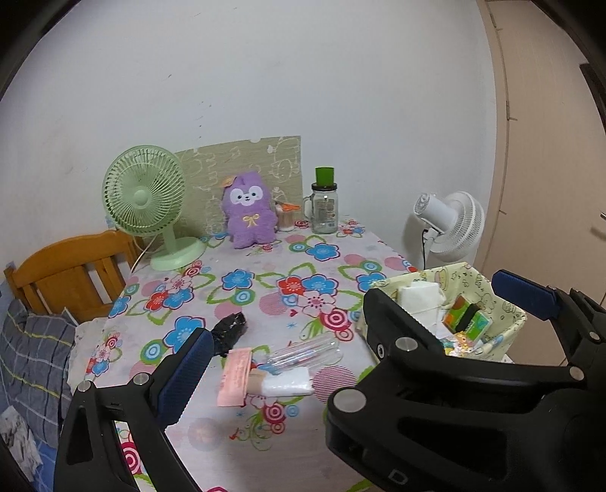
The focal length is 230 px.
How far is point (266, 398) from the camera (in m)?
0.258
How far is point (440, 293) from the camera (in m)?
0.295
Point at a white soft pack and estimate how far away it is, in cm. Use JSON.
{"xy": [287, 385], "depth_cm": 25.6}
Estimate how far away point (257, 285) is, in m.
0.470
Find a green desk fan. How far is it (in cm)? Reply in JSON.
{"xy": [147, 204], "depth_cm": 40.9}
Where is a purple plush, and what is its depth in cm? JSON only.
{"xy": [250, 212], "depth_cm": 60.1}
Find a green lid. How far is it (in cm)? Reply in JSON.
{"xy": [324, 176], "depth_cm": 60.0}
